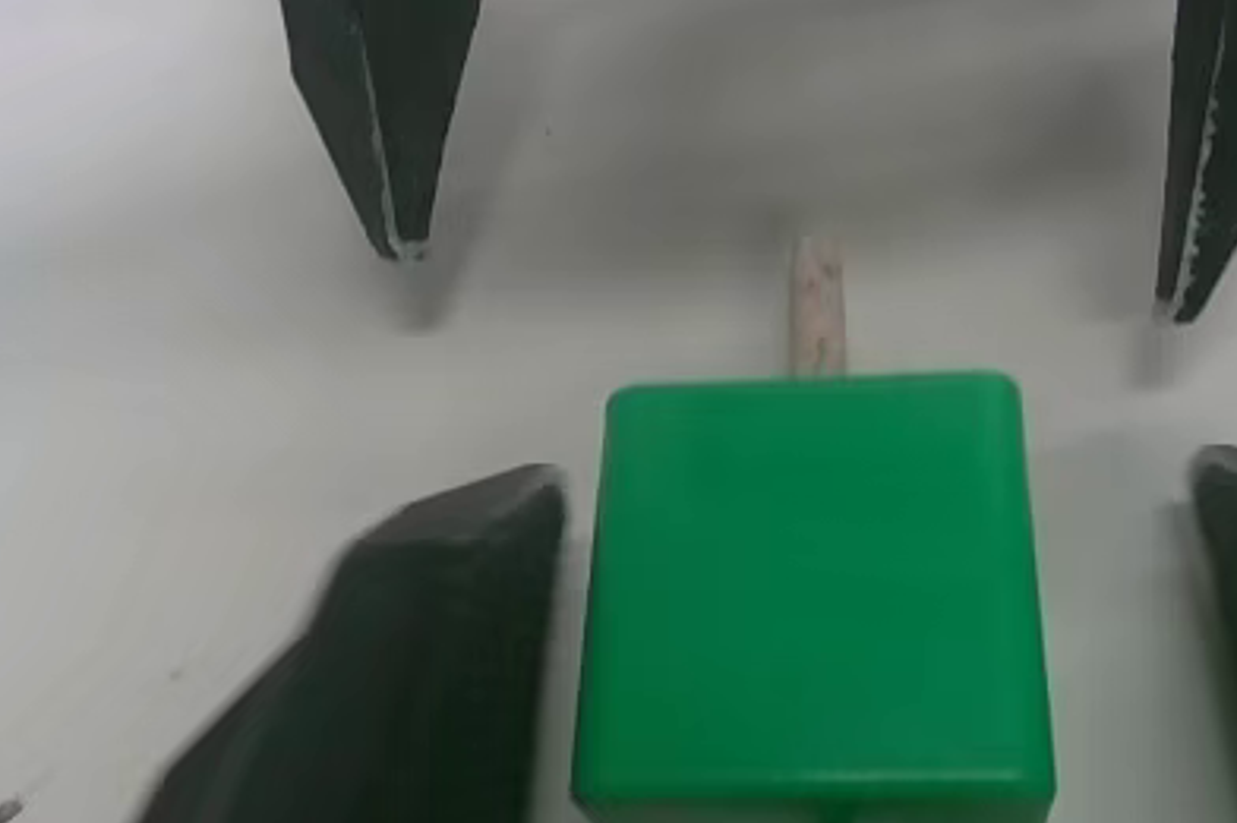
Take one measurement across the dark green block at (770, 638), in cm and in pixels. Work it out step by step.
Physical size ~ 2.8 cm
Endpoints: (588, 638), (1039, 638)
Size in the image = 1039 - 588 = 451 px
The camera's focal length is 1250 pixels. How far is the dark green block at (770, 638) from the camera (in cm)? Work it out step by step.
Distance from the camera = focal length * physical size / size in the image = 1250 * 2.8 / 451 = 7.8 cm
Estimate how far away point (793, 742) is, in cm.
7.5
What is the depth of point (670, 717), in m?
0.08
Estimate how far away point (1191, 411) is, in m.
0.11
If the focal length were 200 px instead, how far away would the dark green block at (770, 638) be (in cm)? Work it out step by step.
Distance from the camera = focal length * physical size / size in the image = 200 * 2.8 / 451 = 1.2 cm
